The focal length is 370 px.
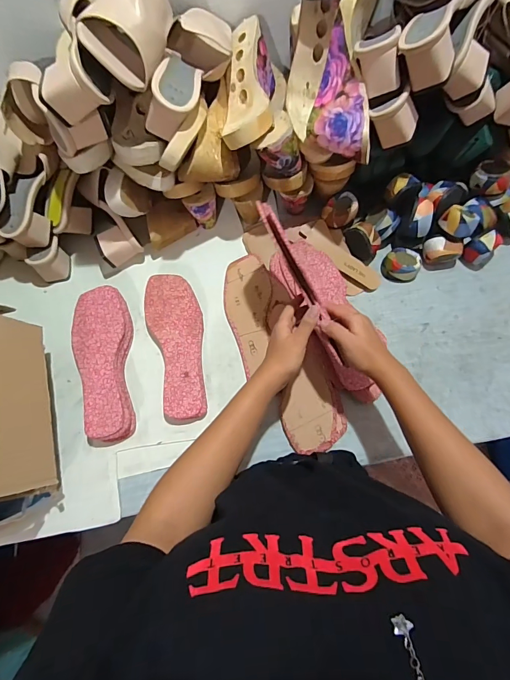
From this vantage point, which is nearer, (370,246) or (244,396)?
(244,396)

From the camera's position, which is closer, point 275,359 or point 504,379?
point 275,359

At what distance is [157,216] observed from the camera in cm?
63.2

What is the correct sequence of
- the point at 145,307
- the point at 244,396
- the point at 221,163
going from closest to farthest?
the point at 244,396, the point at 221,163, the point at 145,307

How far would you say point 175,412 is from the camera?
21.79 inches

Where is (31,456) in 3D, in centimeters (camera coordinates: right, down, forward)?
(-28.5, 14.9, 46.8)

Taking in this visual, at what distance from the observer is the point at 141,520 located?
346 mm

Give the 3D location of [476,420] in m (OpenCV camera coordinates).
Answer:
(0.348, 0.127, 0.575)

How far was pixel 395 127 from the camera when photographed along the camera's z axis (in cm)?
50.3

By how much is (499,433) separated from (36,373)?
0.694m

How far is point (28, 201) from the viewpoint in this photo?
1.853 feet

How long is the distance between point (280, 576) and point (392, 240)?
23.82 inches

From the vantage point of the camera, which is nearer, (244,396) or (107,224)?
(244,396)

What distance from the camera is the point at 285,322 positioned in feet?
1.600

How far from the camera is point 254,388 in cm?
43.2

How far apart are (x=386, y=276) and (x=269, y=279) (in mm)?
209

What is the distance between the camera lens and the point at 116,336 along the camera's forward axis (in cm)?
59.1

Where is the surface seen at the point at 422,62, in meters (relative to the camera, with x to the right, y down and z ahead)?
(0.207, -0.342, 0.452)

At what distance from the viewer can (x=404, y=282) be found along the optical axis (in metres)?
0.648

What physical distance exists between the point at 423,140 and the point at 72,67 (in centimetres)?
50.9

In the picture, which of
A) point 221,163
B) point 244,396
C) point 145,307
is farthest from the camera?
point 145,307

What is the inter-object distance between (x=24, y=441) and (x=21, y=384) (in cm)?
7.5

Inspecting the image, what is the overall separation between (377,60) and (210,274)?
38.3 cm
